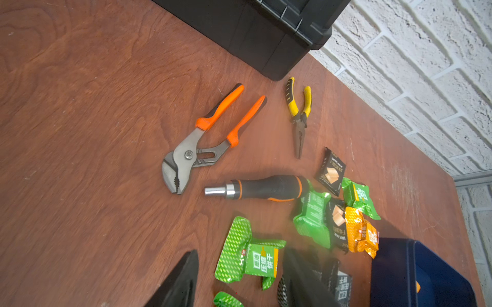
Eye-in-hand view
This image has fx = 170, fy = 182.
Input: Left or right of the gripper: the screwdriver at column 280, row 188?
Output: Right.
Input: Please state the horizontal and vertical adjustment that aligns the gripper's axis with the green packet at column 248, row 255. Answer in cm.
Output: Go 0.7 cm to the right and 10.0 cm down.
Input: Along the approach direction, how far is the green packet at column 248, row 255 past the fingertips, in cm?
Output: Something like 7.0 cm.
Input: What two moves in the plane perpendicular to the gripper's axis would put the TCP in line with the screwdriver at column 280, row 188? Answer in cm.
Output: To center the screwdriver at column 280, row 188 on the tool axis, the gripper moves 5.2 cm to the right and 5.3 cm down.
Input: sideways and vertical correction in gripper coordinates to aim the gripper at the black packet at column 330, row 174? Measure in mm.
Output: The in-plane displacement from the gripper axis to the black packet at column 330, row 174 amounts to 160 mm to the right and 78 mm down.
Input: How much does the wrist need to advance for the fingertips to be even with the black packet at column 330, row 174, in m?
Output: Roughly 0.202 m ahead of the tips.
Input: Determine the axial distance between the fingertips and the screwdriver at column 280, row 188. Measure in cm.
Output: Still 12.9 cm.
